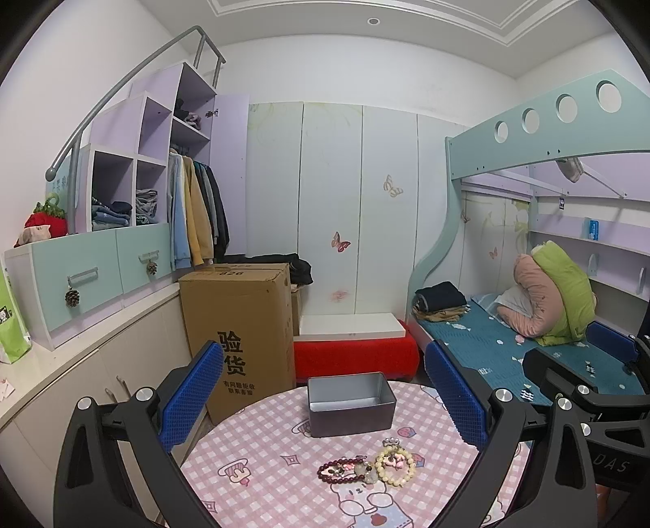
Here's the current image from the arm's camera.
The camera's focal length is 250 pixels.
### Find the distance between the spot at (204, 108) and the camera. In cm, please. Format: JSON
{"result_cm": 130.1}

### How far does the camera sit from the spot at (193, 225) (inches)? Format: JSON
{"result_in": 41.9}

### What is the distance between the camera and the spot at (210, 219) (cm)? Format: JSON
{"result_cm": 129.1}

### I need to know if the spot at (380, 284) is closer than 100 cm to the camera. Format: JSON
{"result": false}

